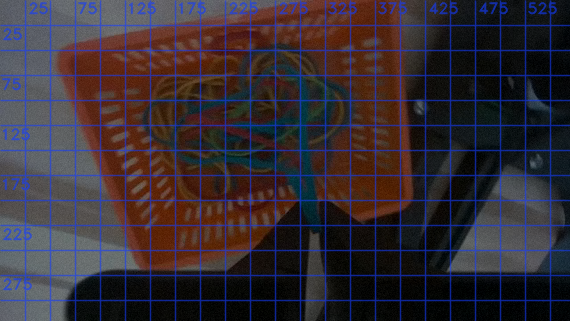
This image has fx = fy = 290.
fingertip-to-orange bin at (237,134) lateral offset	3.9 cm left
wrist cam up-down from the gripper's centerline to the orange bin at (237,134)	1.1 cm up
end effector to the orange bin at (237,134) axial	6.9 cm
